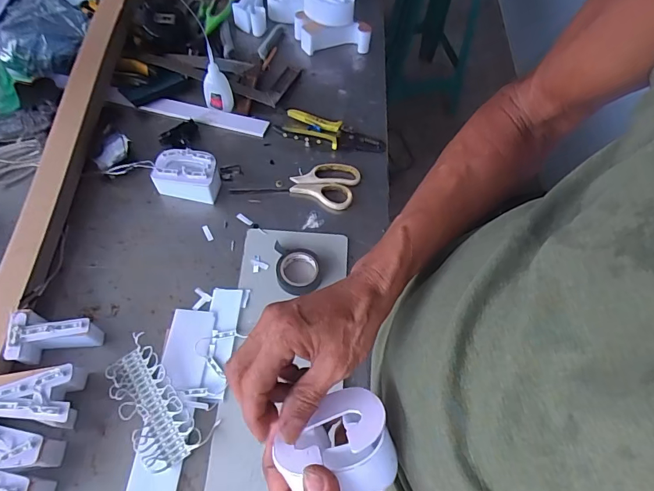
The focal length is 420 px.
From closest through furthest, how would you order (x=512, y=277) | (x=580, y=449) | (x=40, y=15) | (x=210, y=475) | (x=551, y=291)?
(x=580, y=449) < (x=551, y=291) < (x=512, y=277) < (x=210, y=475) < (x=40, y=15)

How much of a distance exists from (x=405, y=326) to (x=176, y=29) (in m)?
0.668

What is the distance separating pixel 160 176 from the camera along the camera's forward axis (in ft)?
1.870

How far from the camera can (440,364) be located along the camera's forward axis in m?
0.276

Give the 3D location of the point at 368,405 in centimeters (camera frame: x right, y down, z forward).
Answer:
(3.1, 11.9, 31.4)

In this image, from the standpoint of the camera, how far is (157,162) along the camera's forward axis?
1.909 feet

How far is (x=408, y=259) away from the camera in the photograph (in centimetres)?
33.4

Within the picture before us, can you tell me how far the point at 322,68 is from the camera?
0.787 metres

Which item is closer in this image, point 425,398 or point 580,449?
point 580,449

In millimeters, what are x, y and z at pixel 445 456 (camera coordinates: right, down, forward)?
(75, 133, 266)

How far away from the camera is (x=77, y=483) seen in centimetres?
43.5

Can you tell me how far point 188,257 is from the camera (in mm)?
565

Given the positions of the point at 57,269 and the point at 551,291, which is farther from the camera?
the point at 57,269

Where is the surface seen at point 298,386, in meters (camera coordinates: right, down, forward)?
(-0.021, 0.102, 0.305)

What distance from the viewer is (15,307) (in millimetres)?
473

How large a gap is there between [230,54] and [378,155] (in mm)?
321

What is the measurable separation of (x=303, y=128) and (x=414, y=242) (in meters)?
0.396

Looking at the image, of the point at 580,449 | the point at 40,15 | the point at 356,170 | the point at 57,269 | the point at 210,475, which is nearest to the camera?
the point at 580,449

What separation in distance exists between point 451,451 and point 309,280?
307 millimetres

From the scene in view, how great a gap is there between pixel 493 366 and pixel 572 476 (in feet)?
0.220

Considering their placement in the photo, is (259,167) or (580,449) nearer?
(580,449)

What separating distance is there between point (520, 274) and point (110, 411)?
0.447 m

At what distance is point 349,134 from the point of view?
0.677 meters
